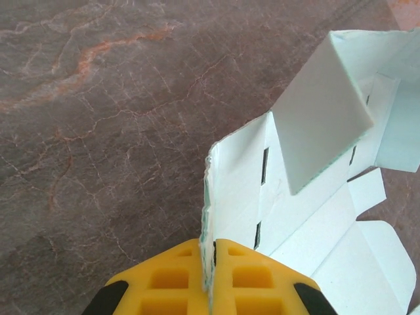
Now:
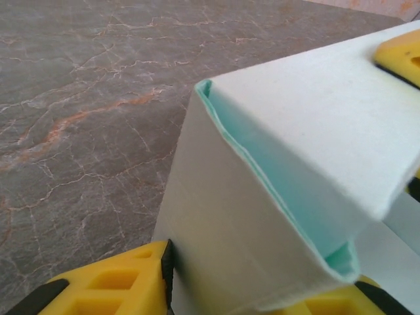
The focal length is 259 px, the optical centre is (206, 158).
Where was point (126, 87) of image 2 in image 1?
[141, 18]
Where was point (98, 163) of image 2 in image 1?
[130, 100]
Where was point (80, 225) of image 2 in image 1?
[125, 156]
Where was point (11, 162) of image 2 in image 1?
[52, 92]
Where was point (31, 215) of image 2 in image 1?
[84, 145]
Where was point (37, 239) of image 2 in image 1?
[94, 166]
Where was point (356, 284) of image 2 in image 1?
on the gripper
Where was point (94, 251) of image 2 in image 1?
[140, 177]
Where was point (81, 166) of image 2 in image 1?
[116, 102]
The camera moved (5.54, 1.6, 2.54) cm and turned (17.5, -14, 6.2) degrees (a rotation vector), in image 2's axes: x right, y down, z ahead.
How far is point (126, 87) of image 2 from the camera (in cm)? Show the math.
In image 1: (141, 18)
Lens distortion: small
Corrected for the turn = (141, 18) rotated by (-17.5, 14, -6.2) degrees = (200, 114)
Parallax in x = 200 − 126 = 74 px
Pixels from centre = 200 − 206 = -6 px
Depth = (focal length × move right − pixels from centre × move ahead) ÷ parallax = (259 × 5.54 − (-6) × 2.54) ÷ 74 = (1434.86 − (-15.24)) ÷ 74 = 1450.1 ÷ 74 = 19.6 cm
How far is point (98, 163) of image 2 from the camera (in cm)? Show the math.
In image 1: (130, 100)
Lens distortion: small
Corrected for the turn = (130, 100) rotated by (-17.5, 14, -6.2) degrees = (195, 186)
Parallax in x = 195 − 98 = 97 px
Pixels from centre = 195 − 206 = -11 px
Depth = (focal length × move right − pixels from centre × move ahead) ÷ parallax = (259 × 5.54 − (-11) × 2.54) ÷ 97 = (1434.86 − (-27.94)) ÷ 97 = 1462.8 ÷ 97 = 15.1 cm
